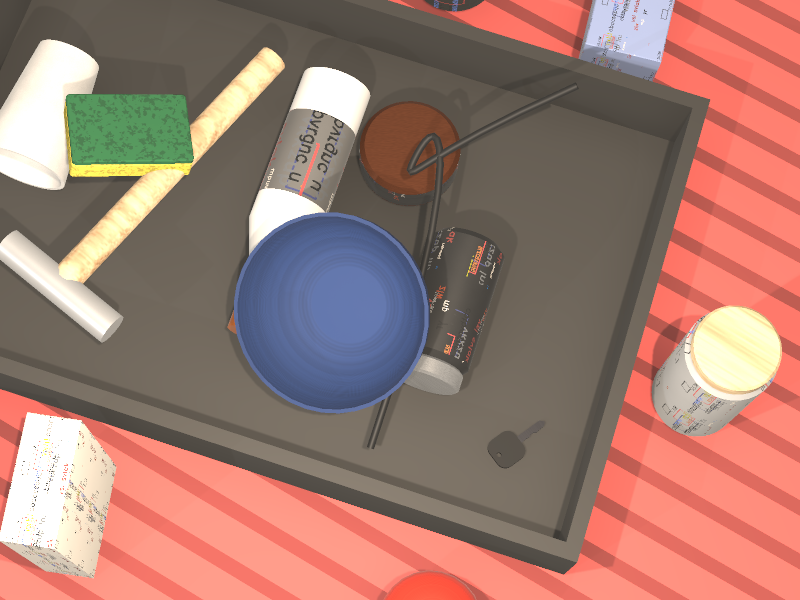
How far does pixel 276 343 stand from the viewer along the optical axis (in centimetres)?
120.9

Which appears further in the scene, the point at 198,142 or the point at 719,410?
the point at 198,142

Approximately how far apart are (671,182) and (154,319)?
1.439ft

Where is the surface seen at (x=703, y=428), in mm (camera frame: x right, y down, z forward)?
(242, 102, 1211)

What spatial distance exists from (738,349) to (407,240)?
0.311 meters

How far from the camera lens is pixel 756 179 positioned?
4.318 feet

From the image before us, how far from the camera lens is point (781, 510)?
4.040ft

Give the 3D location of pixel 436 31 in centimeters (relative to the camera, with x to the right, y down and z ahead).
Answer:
(3.0, -22.4, 126.9)

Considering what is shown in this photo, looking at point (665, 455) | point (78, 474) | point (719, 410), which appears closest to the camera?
point (78, 474)

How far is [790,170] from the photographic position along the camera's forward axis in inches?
51.95

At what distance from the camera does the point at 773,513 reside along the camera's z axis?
48.44 inches

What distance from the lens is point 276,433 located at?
1.233 m

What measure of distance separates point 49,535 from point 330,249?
0.320 m

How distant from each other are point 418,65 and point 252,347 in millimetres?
312

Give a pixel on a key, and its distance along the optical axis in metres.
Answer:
[511,446], 1.233 metres

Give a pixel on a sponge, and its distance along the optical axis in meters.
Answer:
(127, 134), 1.223 meters

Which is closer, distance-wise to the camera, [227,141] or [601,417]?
[601,417]

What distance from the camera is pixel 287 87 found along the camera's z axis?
1.324m

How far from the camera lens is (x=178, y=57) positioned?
132.9 cm
